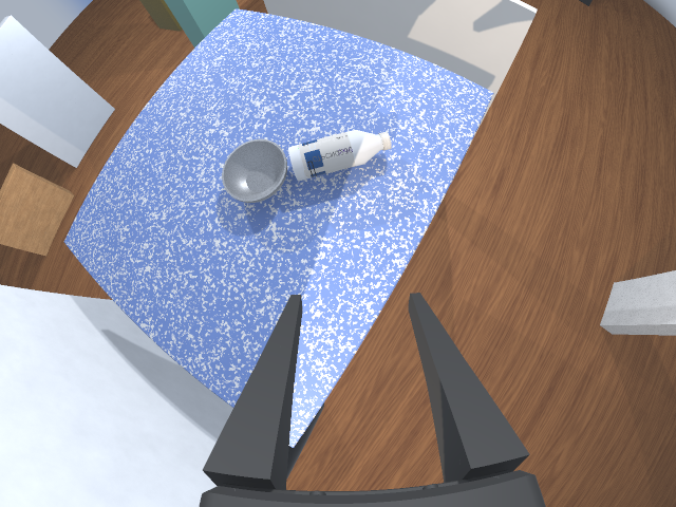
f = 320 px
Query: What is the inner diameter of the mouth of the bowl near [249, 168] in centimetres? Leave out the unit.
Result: 11
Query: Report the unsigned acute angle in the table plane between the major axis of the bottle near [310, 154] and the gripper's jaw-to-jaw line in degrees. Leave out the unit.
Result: 13
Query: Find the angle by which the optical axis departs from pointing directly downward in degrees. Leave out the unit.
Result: 12
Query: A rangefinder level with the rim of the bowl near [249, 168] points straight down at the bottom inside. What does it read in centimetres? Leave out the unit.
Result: 4
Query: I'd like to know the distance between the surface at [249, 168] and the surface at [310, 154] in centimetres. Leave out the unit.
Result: 13
